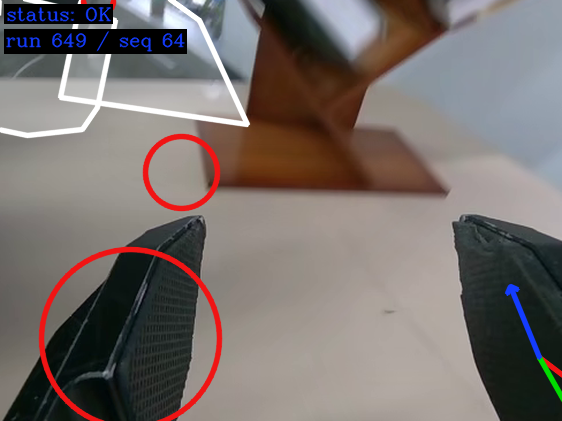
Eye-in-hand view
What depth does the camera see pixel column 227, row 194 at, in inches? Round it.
17 inches

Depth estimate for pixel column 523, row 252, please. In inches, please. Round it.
3 inches

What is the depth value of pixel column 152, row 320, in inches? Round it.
3 inches

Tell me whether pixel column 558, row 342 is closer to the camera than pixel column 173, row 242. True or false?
True

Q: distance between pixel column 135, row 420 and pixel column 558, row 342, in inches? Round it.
2 inches

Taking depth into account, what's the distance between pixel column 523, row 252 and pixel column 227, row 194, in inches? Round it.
14 inches

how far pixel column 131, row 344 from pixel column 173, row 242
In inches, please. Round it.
1 inch

